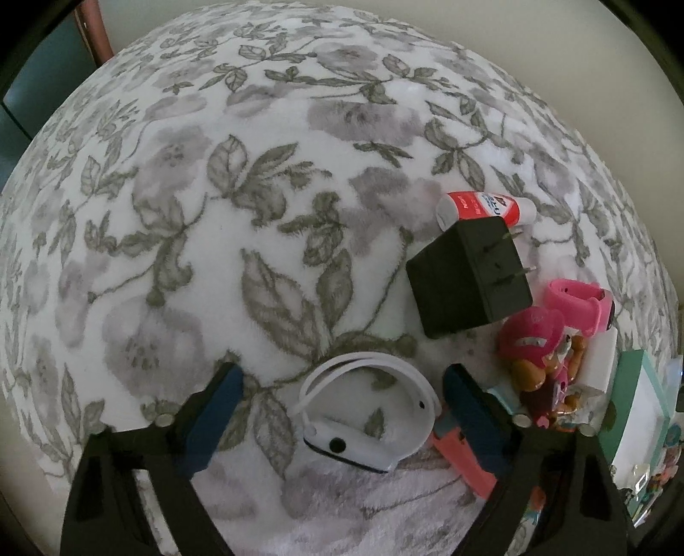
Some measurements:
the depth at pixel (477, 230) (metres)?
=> 0.084 metres.
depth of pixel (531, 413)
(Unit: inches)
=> 4.5 inches.
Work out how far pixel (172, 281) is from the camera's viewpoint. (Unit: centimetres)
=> 11.9 centimetres.
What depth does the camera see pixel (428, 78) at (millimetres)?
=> 177 millimetres.
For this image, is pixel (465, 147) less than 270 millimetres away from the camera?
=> Yes.
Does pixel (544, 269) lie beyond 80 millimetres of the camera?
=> Yes.
